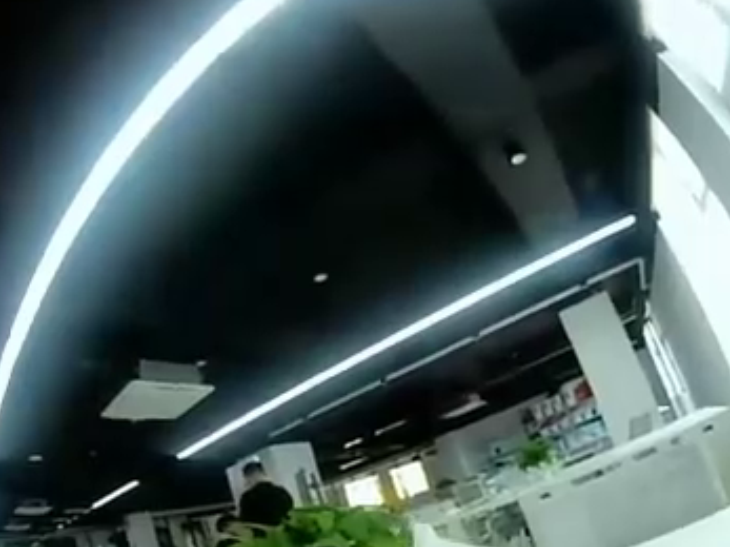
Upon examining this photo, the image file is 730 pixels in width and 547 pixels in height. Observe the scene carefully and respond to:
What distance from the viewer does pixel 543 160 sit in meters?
2.86

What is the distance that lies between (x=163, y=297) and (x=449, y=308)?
245.8 cm

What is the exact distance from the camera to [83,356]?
314.7cm

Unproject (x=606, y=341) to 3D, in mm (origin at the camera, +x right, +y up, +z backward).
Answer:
(2735, -714, -4504)

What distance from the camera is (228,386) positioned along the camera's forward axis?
4.27 meters

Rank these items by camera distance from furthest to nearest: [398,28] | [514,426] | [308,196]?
[514,426]
[308,196]
[398,28]

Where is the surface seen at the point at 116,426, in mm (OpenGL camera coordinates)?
(-2798, -1496, -4161)

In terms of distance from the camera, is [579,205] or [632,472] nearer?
[632,472]

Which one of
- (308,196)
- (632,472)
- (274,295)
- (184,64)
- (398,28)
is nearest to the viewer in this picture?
(632,472)

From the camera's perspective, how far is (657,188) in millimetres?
3224

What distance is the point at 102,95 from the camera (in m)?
1.66

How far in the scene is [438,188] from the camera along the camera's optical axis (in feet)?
9.40

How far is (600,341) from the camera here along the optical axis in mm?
4542

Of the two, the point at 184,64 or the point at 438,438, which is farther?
the point at 438,438

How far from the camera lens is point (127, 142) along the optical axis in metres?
1.69

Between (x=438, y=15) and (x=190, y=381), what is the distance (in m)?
3.47

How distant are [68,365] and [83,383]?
0.36 meters

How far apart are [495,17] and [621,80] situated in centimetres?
105.3

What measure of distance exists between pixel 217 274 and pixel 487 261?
217.2 cm

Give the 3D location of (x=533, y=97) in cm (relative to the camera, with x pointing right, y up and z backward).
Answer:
(93.5, 107.8, -237.3)

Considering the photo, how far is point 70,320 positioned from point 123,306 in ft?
1.53

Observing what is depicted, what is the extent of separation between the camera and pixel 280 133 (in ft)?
7.36

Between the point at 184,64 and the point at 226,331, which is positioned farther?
the point at 226,331
